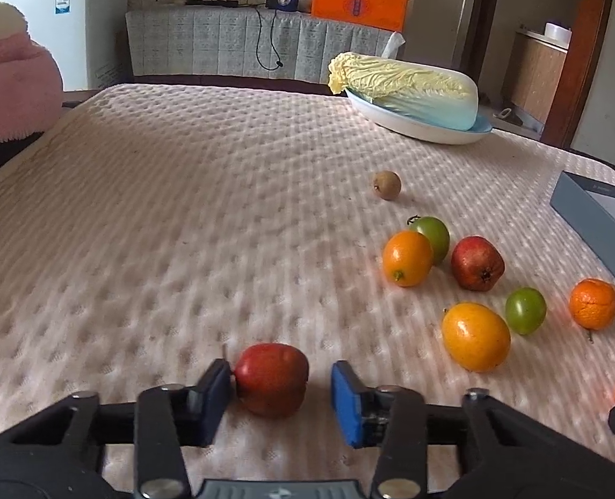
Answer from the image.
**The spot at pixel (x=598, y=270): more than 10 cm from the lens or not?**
Yep

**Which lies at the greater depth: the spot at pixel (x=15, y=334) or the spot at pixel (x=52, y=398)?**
From the camera's viewpoint, the farther of the spot at pixel (x=15, y=334) and the spot at pixel (x=52, y=398) is the spot at pixel (x=15, y=334).

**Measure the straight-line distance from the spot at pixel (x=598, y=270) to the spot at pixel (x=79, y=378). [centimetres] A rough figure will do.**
Going straight from the spot at pixel (x=598, y=270) to the spot at pixel (x=79, y=378) covers 40 cm.

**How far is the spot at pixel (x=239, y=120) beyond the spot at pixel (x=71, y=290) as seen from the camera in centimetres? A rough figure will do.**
The front-to-back separation from the spot at pixel (x=71, y=290) back to the spot at pixel (x=239, y=120) is 24 cm.

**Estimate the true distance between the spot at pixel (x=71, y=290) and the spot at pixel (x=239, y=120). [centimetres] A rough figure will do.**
The segment joining the spot at pixel (x=71, y=290) and the spot at pixel (x=239, y=120) has a length of 29 cm.

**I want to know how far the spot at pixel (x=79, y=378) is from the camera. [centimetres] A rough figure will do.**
Measured from the camera, the spot at pixel (x=79, y=378) is 15 cm away.

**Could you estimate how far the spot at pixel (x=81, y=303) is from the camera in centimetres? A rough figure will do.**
In camera coordinates, the spot at pixel (x=81, y=303) has a depth of 18 cm.

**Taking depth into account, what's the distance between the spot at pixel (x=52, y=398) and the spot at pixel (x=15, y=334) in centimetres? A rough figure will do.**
Taking depth into account, the spot at pixel (x=52, y=398) and the spot at pixel (x=15, y=334) are 5 cm apart.

